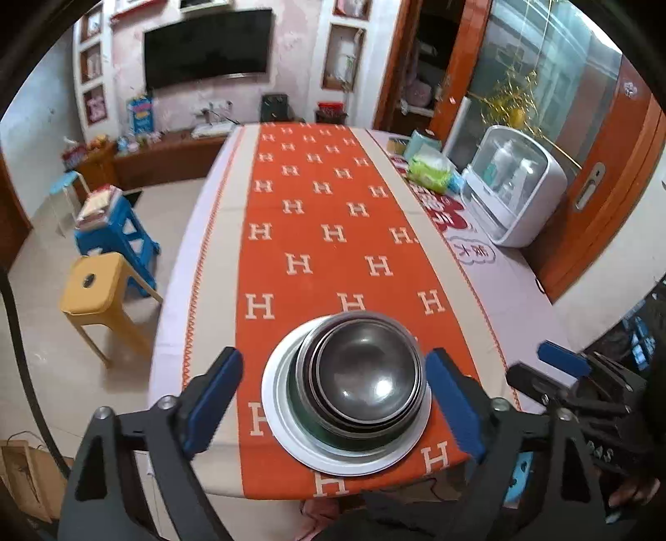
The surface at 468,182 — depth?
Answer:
about 63.6 centimeters
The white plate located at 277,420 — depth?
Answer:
about 26.6 centimeters
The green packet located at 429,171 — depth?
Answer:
about 67.1 centimeters
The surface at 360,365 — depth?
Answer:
about 25.6 centimeters
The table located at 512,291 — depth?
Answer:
about 49.2 centimeters
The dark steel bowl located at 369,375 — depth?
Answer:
about 25.2 centimeters
